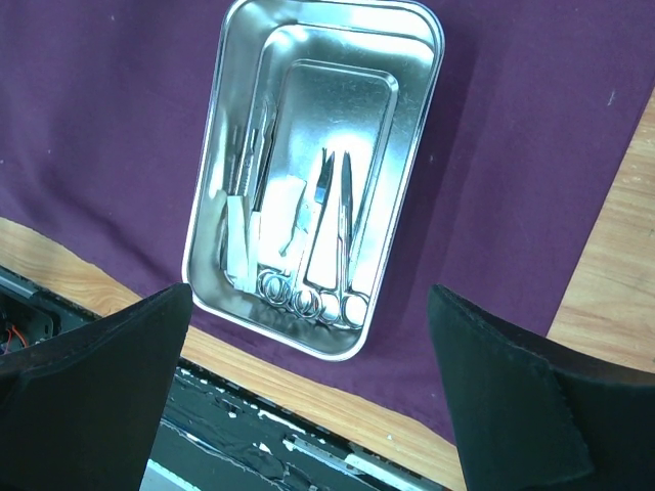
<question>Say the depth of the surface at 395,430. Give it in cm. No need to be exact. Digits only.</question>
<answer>32</answer>
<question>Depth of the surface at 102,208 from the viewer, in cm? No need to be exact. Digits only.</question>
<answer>41</answer>
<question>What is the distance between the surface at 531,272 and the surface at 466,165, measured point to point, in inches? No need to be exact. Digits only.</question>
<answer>3</answer>
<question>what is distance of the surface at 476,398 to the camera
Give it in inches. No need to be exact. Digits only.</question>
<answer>4</answer>
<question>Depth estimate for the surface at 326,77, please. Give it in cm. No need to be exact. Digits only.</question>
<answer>30</answer>
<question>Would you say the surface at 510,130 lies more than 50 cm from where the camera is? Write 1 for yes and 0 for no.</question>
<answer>0</answer>
